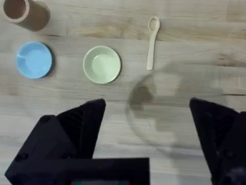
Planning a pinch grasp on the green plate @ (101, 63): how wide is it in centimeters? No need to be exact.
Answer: 8 centimetres.
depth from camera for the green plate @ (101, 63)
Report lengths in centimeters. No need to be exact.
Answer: 40 centimetres.
